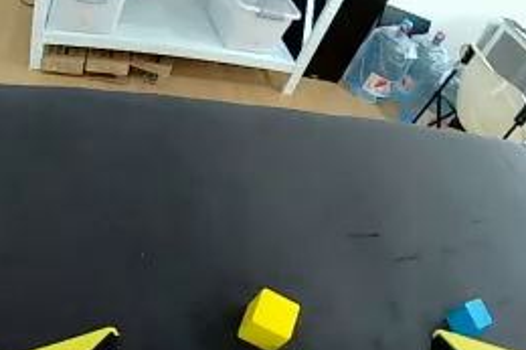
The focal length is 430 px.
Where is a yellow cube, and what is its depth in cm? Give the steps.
Location: (270, 320)
Edges: (243, 312), (293, 328)
Span in pixels = sqrt((293 - 243)**2 + (328 - 312)**2) = 52 px
Actual span ~ 3.6 cm
Depth = focal length * actual span / span in pixels = 430 * 3.6 / 52 = 29.8 cm
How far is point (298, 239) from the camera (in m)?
0.378
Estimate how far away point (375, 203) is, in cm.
45.9
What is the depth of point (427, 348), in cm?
35.2
